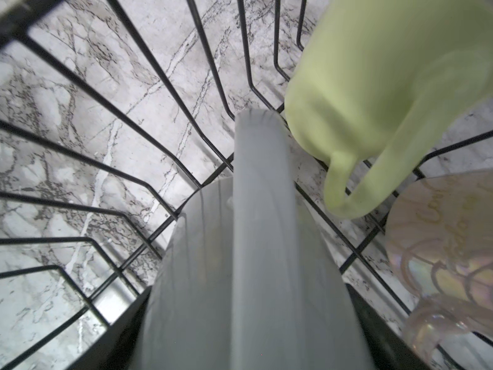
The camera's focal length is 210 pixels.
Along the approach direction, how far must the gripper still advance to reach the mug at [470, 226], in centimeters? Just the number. 2.0
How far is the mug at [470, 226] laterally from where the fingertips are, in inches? right 4.3
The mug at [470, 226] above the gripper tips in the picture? yes
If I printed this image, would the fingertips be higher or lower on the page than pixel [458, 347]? higher
